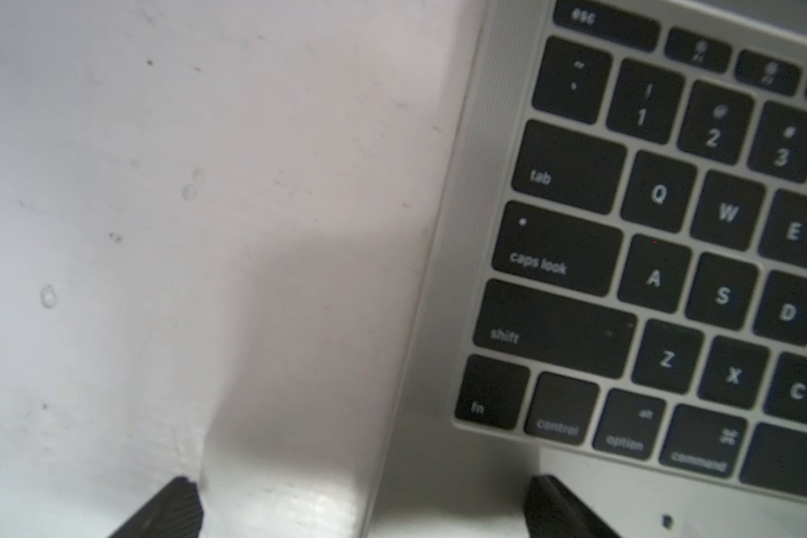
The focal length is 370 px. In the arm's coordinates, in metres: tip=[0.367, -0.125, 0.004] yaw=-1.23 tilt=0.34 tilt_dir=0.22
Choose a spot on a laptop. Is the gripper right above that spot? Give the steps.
Laptop: at (649, 350)
Going straight down, the gripper lands at: (363, 491)
Error right in the image ~ 0.068 m
Error up in the image ~ 0.036 m
Image right, in the arm's axes = (cos(yaw), sin(yaw)) = (cos(-1.23), sin(-1.23)) = (0.334, -0.942)
Image up, in the arm's axes = (-sin(yaw), cos(yaw)) = (0.942, 0.334)
Move = error right * image right + error up * image up = 0.068 * (0.334, -0.942) + 0.036 * (0.942, 0.334) = (0.057, -0.052) m
Target = tip + move = (0.367, -0.125) + (0.057, -0.052) = (0.424, -0.177) m
Length of the move = sqrt(0.057**2 + (-0.052)**2) = 0.077 m
Lined up (within 0.02 m)? 0.077 >= 0.02, so no
